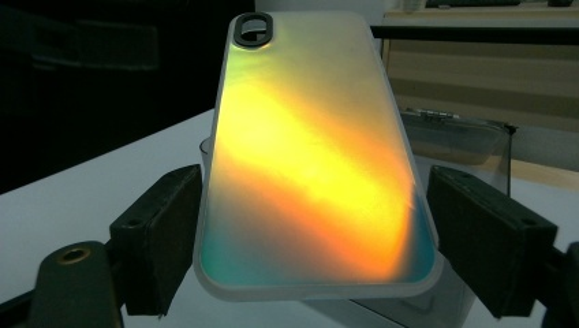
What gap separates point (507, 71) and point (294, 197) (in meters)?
1.379

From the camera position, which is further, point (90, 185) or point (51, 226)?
point (90, 185)

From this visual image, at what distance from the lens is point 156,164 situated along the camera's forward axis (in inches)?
17.07

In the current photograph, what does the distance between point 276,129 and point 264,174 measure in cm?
2.4

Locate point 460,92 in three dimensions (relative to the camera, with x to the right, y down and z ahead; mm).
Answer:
(733, -304, 1258)

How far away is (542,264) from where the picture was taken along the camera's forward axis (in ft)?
0.208

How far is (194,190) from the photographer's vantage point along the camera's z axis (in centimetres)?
8.7

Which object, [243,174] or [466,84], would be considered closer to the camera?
[243,174]

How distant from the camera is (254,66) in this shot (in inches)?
5.90

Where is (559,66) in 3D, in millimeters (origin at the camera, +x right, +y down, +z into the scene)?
(949, -342, 1037)

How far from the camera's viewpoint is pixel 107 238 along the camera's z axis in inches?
11.73

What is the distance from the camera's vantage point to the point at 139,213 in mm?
66

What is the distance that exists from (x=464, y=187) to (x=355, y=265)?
36 millimetres

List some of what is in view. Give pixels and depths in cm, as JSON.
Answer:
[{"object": "box", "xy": [463, 137], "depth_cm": 28.7}, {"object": "case", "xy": [314, 170], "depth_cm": 9.8}]

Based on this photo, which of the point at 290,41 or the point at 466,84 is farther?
the point at 466,84

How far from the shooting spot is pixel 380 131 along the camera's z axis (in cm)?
11.3

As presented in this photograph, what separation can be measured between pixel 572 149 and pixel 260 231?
2195 millimetres

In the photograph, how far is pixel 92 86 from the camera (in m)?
0.858
